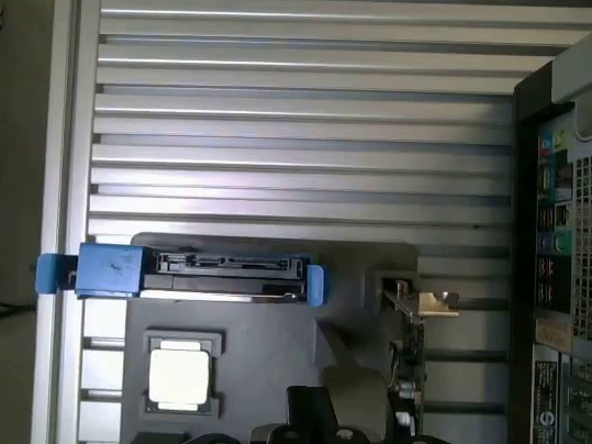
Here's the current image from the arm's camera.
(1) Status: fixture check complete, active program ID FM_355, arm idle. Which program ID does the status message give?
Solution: FM_355
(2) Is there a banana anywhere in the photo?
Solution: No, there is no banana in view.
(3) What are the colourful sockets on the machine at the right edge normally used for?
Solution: Plugging in cables and devices
(4) Find the distance between the processor chip at (182, 378) and the camera.
Solution: It's about 300 millimeters away.
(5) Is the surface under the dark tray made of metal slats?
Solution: Yes, it is slatted metal.
